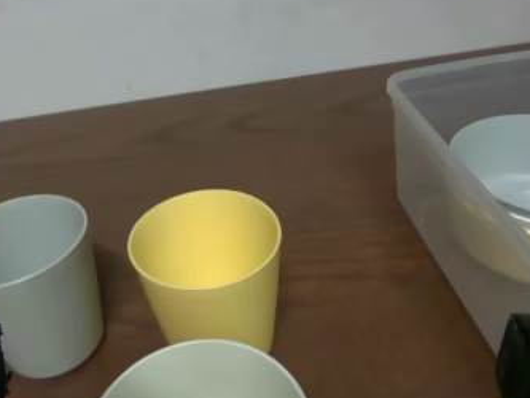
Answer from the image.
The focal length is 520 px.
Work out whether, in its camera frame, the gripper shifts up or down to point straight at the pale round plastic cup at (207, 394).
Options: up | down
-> down
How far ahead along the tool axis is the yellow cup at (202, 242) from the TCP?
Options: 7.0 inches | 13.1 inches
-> 7.0 inches
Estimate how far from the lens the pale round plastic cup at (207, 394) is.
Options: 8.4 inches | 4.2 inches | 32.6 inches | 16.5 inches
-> 8.4 inches
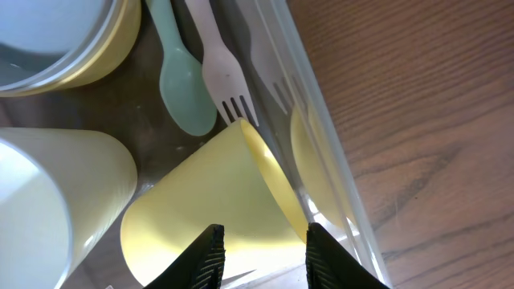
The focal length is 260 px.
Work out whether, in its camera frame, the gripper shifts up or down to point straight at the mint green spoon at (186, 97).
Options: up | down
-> up
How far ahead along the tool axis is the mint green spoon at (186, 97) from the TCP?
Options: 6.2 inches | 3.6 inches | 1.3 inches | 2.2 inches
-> 3.6 inches
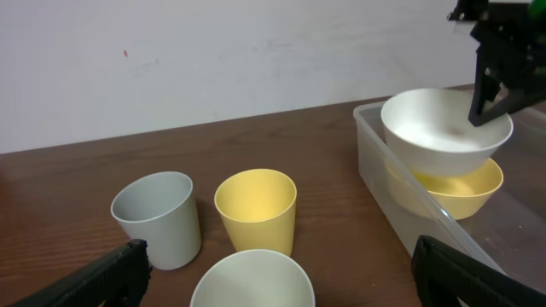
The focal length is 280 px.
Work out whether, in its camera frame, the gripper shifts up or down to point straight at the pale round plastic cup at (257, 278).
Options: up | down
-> down
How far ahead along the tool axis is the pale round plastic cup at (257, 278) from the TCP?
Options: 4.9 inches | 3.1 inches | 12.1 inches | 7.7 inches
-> 3.1 inches
